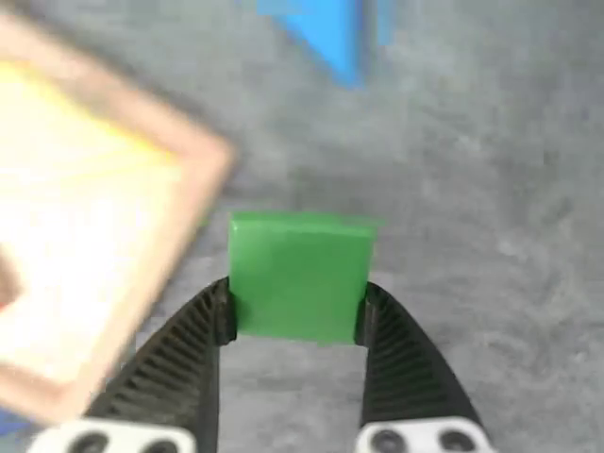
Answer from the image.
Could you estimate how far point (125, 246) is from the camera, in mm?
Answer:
Depth: 143 mm.
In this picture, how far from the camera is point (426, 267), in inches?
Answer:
Estimated at 5.8 in.
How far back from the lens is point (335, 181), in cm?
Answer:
Roughly 13.7 cm.
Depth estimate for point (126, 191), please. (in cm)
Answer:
It's roughly 13.7 cm from the lens.
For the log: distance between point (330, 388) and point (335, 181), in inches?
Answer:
Estimated: 3.2 in.
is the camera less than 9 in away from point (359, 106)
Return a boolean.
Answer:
True
